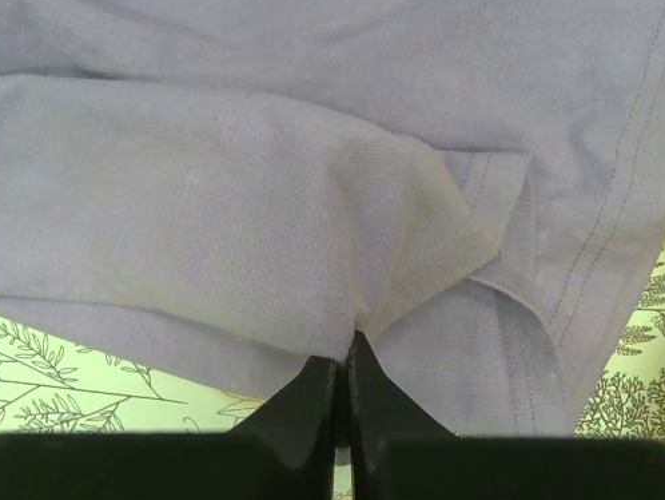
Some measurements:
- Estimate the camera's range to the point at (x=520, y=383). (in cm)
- roughly 19.2 centimetres
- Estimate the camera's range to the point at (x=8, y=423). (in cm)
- roughly 22.6 centimetres
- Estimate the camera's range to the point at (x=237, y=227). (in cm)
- roughly 17.0 centimetres
